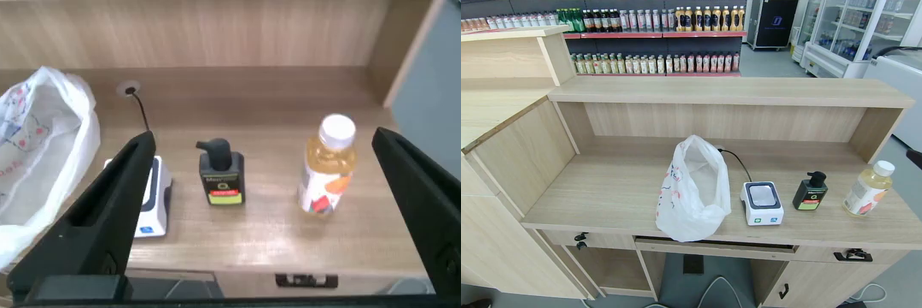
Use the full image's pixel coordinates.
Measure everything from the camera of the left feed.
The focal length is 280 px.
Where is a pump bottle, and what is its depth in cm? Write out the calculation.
Pixel: (221, 175)
Edges: (200, 175), (244, 169)
Apparent span = √((244 - 200)² + (175 - 169)²) = 44 px
Physical span ≈ 6.5 cm
Depth = focal length × physical span / apparent span = 280 × 6.5 / 44 = 41.4 cm
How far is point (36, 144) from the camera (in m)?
0.540
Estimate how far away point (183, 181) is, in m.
0.520
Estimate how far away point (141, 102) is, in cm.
65.5
